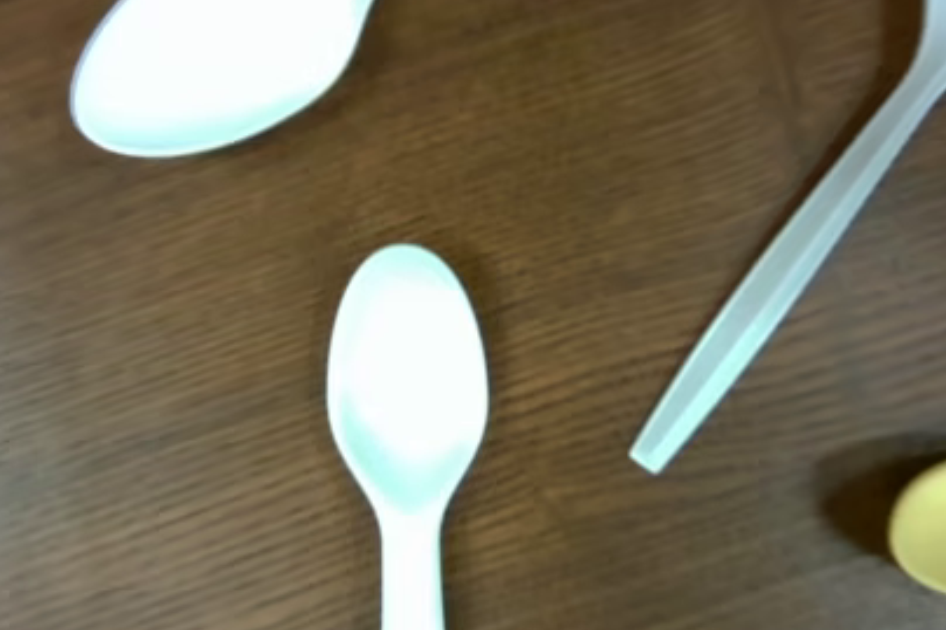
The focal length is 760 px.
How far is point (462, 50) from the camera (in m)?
0.16
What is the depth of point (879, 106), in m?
0.16
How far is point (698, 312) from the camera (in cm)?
16.4
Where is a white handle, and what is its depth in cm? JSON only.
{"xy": [764, 298], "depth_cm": 16.3}
